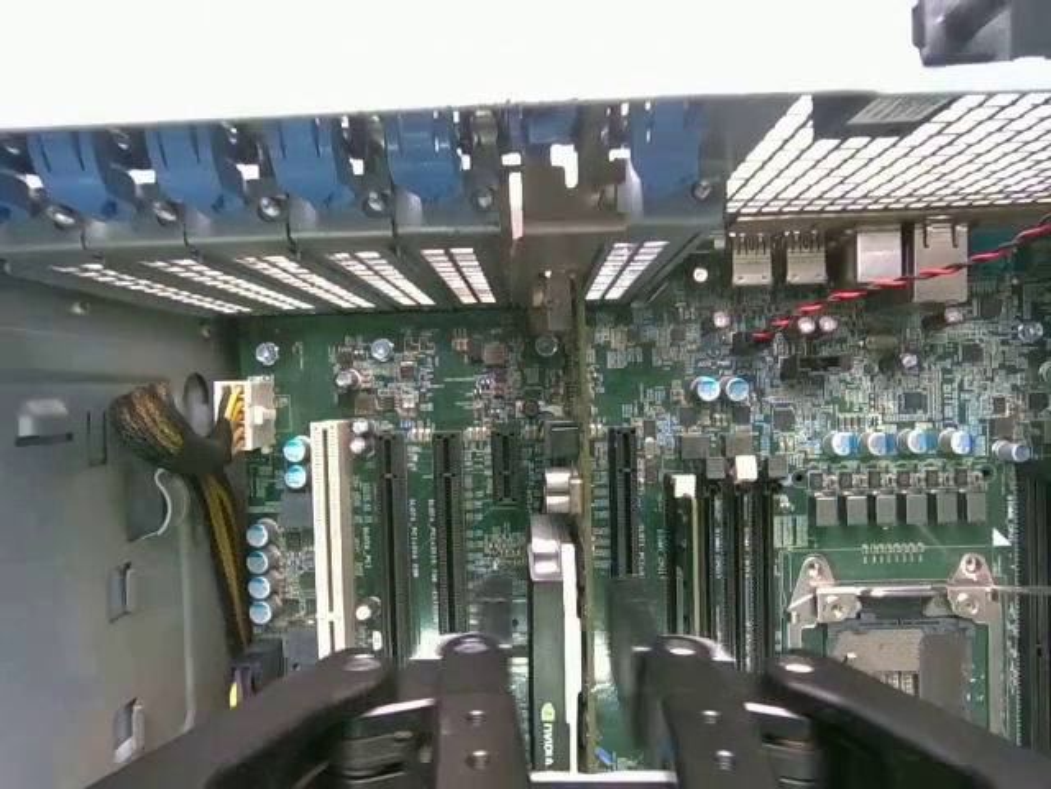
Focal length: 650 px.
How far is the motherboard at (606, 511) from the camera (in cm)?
23.2
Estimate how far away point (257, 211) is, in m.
0.12
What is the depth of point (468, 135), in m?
0.12
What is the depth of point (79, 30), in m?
0.08
